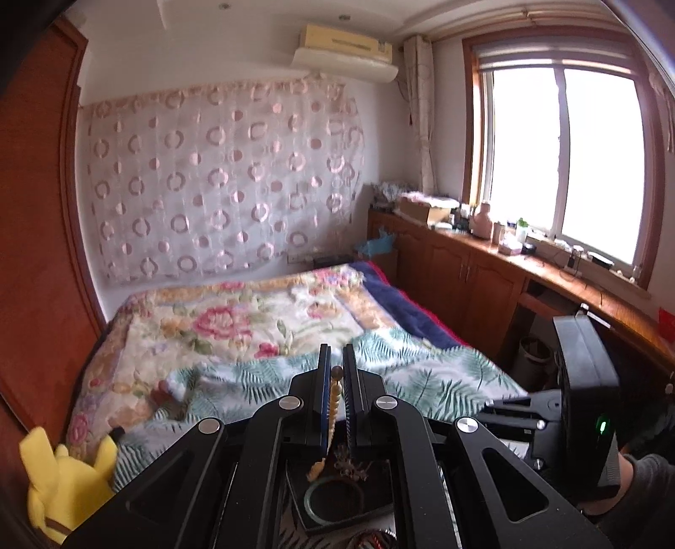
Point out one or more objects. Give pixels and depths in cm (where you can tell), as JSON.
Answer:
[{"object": "pearl necklace", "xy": [333, 411]}, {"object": "black jewelry box", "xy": [350, 498], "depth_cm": 23.0}]

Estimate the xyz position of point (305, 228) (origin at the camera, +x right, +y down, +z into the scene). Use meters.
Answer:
(-0.257, -0.487, 2.084)

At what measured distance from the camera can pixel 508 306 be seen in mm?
1181

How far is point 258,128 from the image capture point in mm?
1589

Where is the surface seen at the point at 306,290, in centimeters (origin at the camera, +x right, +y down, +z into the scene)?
(-15.7, 1.6, 131.9)

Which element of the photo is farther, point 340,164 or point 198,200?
point 340,164

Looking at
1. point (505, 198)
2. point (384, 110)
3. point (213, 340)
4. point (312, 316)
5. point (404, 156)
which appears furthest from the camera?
point (404, 156)

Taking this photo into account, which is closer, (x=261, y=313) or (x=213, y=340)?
(x=213, y=340)

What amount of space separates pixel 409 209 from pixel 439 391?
5.440 feet

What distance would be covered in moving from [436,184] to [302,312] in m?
1.63

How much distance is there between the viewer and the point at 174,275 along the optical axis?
1754 millimetres

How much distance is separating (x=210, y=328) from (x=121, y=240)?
1.31 m

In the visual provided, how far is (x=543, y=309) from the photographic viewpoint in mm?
978

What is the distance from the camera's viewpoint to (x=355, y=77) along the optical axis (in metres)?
1.67

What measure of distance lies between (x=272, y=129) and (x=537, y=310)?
6.770 ft

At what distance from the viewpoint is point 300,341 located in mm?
949

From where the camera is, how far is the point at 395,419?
7.0cm

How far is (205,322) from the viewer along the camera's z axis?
101.9cm
